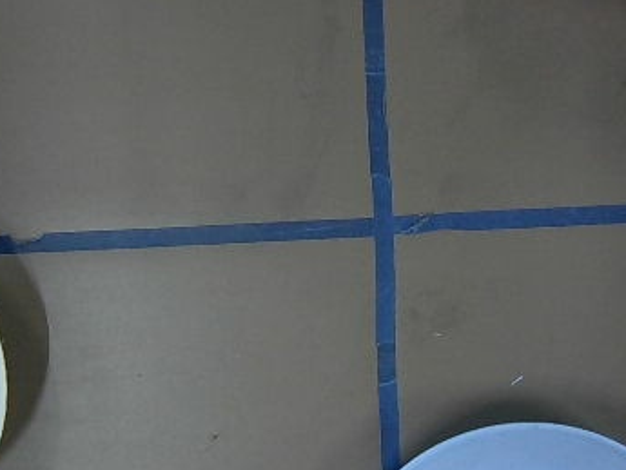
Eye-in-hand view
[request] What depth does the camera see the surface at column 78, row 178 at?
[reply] The surface at column 78, row 178 is at a depth of 43.3 centimeters.
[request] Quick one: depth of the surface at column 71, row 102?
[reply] The surface at column 71, row 102 appears at a camera distance of 42.7 centimeters.
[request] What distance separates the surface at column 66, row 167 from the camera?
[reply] Measured from the camera, the surface at column 66, row 167 is 43.2 centimeters away.
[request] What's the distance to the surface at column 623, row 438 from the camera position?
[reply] The distance from the camera to the surface at column 623, row 438 comes out to 45.1 centimeters.
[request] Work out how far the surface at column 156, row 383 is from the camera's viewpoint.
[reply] The camera sees the surface at column 156, row 383 at a depth of 44.8 centimeters.
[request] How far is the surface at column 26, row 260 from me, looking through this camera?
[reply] Relative to the camera, the surface at column 26, row 260 sits at a depth of 43.9 centimeters.
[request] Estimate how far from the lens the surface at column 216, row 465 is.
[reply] The camera sees the surface at column 216, row 465 at a depth of 45.5 centimeters.
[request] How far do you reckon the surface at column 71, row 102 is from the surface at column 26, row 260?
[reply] The surface at column 71, row 102 and the surface at column 26, row 260 sit about 8.5 centimeters from each other.
